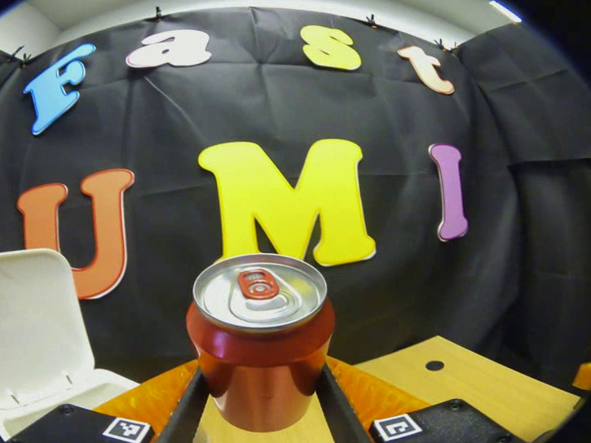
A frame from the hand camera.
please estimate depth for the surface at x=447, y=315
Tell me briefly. 64.4 cm from the camera.
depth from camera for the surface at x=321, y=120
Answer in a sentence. I'd estimate 58.2 cm.
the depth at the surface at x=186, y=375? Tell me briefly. About 10.2 cm.
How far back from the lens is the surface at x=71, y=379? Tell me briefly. About 16.6 cm.
